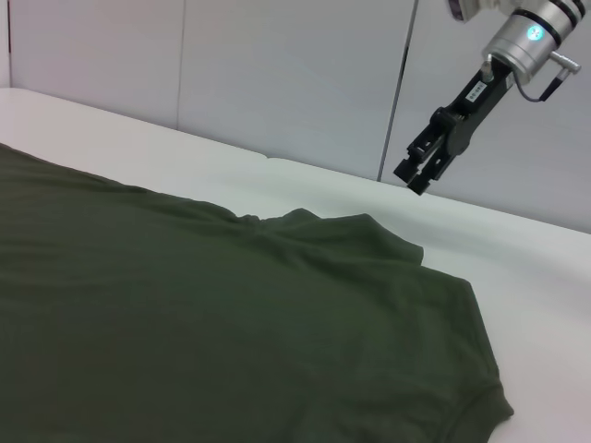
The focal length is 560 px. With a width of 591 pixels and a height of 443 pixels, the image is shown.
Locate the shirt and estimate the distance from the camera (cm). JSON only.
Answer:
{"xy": [186, 323], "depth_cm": 41.3}

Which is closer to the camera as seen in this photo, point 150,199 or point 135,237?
point 135,237

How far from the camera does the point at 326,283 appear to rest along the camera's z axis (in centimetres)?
50.2

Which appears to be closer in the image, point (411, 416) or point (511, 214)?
point (411, 416)

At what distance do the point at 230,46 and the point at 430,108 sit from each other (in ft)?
1.101

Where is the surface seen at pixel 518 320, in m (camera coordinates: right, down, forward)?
(0.201, 0.084, 0.497)

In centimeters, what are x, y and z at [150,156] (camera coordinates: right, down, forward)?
(-20.1, -10.0, 81.4)

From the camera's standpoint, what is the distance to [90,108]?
40.97 inches

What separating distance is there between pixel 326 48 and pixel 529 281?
459 millimetres

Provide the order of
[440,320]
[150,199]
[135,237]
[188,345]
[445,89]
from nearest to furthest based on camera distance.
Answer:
[188,345]
[440,320]
[135,237]
[150,199]
[445,89]

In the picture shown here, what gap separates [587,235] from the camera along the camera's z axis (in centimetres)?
75.6

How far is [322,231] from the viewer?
1.963 ft

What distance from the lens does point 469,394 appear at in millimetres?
378

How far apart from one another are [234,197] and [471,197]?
354mm

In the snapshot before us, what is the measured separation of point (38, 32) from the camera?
1.046 metres

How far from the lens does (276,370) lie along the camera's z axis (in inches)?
14.78

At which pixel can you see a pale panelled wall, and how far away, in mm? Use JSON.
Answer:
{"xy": [278, 75], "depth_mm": 890}

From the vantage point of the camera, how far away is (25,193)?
0.605m

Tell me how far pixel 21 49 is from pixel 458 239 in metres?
0.881
